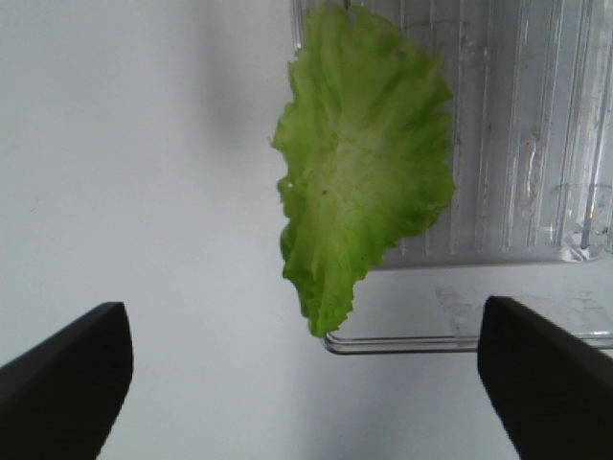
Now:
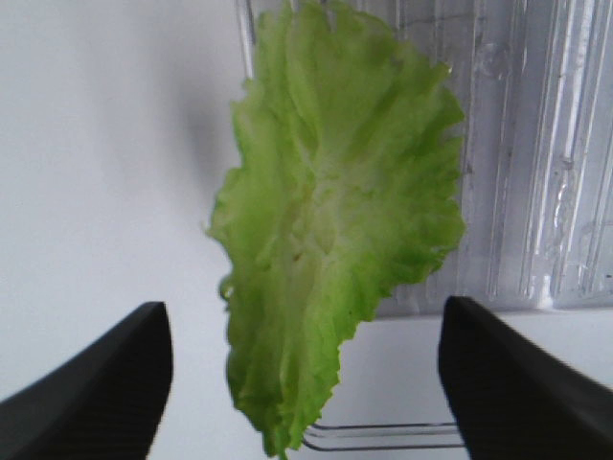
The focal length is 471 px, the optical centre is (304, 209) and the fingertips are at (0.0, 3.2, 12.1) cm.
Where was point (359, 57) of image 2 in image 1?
[373, 48]
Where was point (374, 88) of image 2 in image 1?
[384, 72]
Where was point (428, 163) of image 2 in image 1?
[425, 134]
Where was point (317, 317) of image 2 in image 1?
[337, 250]
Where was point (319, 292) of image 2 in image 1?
[339, 230]
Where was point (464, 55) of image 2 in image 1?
[452, 49]
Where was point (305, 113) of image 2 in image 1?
[332, 85]
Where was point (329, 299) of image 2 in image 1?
[346, 239]
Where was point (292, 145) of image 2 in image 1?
[323, 107]
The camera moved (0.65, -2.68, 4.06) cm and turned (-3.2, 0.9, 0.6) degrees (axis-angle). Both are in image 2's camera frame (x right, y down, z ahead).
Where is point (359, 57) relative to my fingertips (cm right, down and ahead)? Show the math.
Match in image 1: (373, 48)
Lens distortion: small
With the camera's turn undone = (373, 48) rotated by (3.2, -0.9, -0.6) degrees = (365, 18)
Parallax in y = 18 - 57 = -39 px
Pixels from centre = 18 - 209 = -191 px
Depth = (focal length * move down - pixels from centre * move ahead) / parallax = (471 * (-2.68) - (-191) * 4.06) / (-39) = (-1262.28 - (-775.46)) / (-39) = -486.82 / (-39) = 12.5 cm
Right of the camera = (x - centre x) * depth / focal length = (359 - 304) * 12.5 / 471 = 1.5 cm
Down from the camera = (y - centre y) * depth / focal length = (57 - 209) * 12.5 / 471 = -4.0 cm
Offset = (right, down, depth) - fingertips = (1.5, -4.0, 12.5) - (0.0, 3.2, 12.1) = (1.5, -7.2, 0.4) cm
Between the fingers? no
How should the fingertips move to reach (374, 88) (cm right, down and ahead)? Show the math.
Match in image 1: (384, 72)
Lens distortion: small
With the camera's turn undone = (384, 72) rotated by (3.2, -0.9, -0.6) degrees = (376, 43)
Parallax in y = 43 - 88 = -45 px
Pixels from centre = 43 - 209 = -166 px
Depth = (focal length * move down - pixels from centre * move ahead) / parallax = (471 * (-2.68) - (-166) * 4.06) / (-45) = (-1262.28 - (-673.96)) / (-45) = -588.32 / (-45) = 13.1 cm
Right of the camera = (x - centre x) * depth / focal length = (374 - 304) * 13.1 / 471 = 1.9 cm
Down from the camera = (y - centre y) * depth / focal length = (88 - 209) * 13.1 / 471 = -3.4 cm
Offset = (right, down, depth) - fingertips = (1.9, -3.4, 13.1) - (0.0, 3.2, 12.1) = (1.9, -6.6, 1.0) cm
Between the fingers? no
